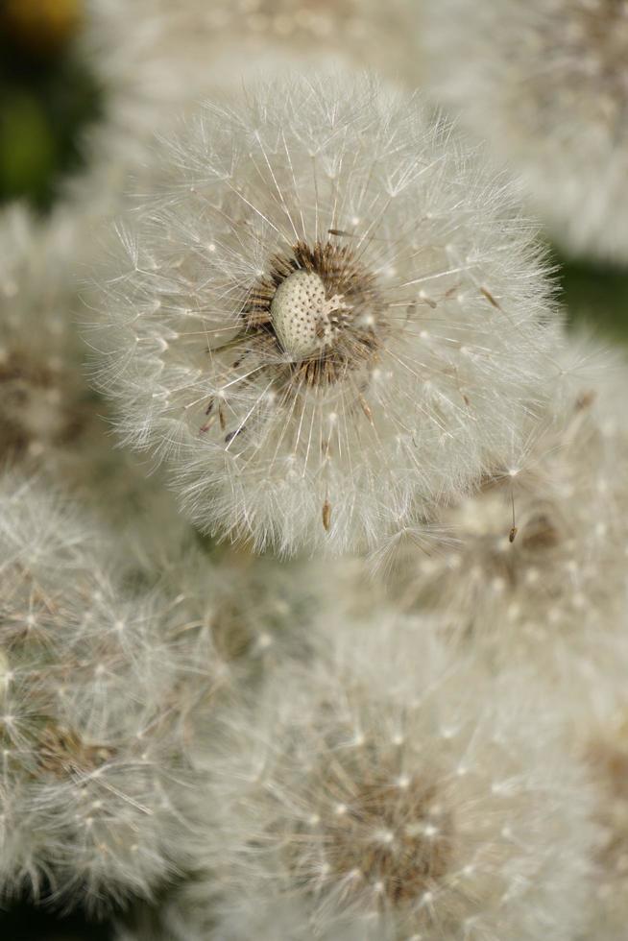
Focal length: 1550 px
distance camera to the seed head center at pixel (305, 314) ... 14.1cm
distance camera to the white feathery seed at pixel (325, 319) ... 14.2cm
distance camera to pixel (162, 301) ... 14.6cm
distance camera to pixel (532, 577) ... 16.7cm
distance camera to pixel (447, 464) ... 14.6cm
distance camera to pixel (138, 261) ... 14.6cm
